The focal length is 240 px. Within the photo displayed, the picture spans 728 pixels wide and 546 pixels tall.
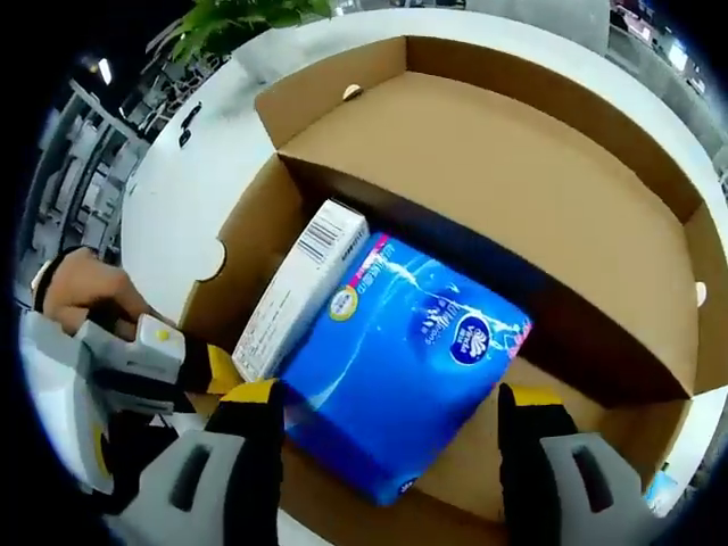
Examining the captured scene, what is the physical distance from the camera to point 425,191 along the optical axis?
0.094 m

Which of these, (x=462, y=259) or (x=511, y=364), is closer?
(x=462, y=259)

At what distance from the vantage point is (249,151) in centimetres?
28.2

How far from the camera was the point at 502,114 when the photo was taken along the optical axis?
11.8 centimetres

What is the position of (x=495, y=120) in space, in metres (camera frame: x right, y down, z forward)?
(0.075, -0.101, 0.115)

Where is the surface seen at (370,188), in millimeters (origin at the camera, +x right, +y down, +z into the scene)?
(-4, -41, 104)

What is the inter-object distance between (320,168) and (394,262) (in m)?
0.063

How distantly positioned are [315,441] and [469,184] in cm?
15.3

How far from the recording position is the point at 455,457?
134mm

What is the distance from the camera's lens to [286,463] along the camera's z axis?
103mm

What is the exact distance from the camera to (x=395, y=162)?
0.103 m

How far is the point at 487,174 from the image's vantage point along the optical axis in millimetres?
95

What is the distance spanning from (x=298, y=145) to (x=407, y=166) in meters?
0.069

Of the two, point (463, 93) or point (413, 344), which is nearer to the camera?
point (413, 344)

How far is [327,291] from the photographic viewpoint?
0.415ft

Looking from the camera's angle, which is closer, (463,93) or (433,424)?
(433,424)

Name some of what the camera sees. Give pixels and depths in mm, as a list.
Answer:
- blue packet [404,364]: 108 mm
- white carton [298,290]: 124 mm
- open shoe box [478,159]: 100 mm
